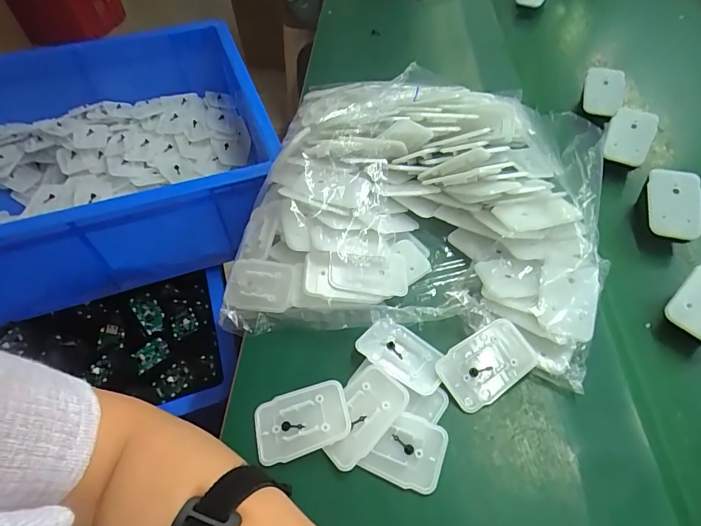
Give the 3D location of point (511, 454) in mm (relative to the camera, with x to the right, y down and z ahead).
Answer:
(109, 129, 278)

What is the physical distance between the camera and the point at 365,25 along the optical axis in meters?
0.521

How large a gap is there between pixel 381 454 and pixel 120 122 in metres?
0.580

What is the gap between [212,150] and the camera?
0.573 m

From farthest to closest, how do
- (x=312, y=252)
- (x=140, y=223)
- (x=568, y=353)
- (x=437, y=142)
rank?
(x=140, y=223) > (x=437, y=142) > (x=312, y=252) > (x=568, y=353)

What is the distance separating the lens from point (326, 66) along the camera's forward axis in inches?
25.43

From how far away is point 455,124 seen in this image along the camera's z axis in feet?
1.285

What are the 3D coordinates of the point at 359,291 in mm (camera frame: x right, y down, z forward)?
(7, 24, 343)

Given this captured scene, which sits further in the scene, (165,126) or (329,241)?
(165,126)

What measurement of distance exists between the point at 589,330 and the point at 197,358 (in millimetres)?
428

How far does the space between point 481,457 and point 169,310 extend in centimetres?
42.5

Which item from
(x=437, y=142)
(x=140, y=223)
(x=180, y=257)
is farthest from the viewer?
(x=180, y=257)

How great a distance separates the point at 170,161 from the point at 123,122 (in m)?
0.115

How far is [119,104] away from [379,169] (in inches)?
18.04

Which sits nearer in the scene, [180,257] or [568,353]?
[568,353]

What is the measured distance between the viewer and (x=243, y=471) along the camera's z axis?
24.4 centimetres

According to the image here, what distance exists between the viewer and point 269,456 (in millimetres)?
286

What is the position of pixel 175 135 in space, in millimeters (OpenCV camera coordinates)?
(-244, -178, 573)

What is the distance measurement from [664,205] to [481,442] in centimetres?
26.5

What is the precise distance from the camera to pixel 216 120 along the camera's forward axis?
0.593m

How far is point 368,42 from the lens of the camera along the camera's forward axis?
0.592 metres

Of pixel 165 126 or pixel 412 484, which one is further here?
pixel 165 126

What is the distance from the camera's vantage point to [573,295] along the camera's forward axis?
311 mm
